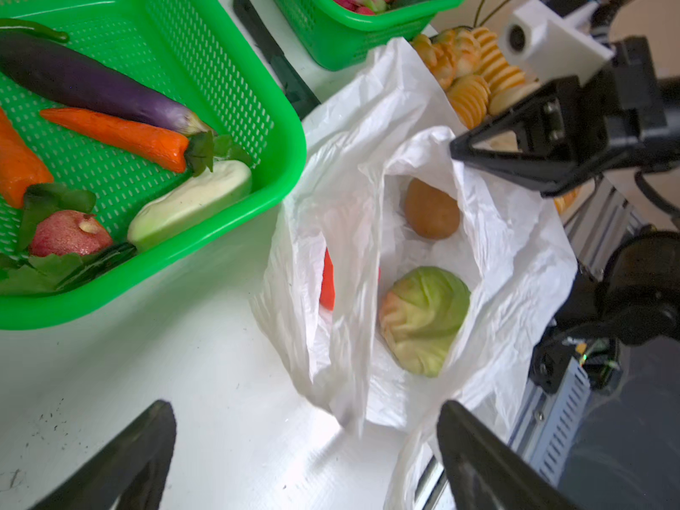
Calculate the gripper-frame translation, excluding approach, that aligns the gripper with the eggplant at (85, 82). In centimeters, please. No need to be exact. Needs 21 cm left and 10 cm up to point at the eggplant at (85, 82).
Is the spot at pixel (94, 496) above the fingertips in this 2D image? No.
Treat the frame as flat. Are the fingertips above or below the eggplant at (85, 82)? In the frame, the fingertips are below the eggplant at (85, 82).
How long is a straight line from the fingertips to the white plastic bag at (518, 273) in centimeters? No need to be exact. It measures 24 cm.
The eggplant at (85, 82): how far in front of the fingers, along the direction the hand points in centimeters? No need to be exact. Approx. 25 cm.
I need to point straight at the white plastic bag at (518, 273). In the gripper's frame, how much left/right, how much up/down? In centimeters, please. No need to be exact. The in-plane displacement from the gripper axis to the white plastic bag at (518, 273) amounts to 19 cm right and 4 cm down.
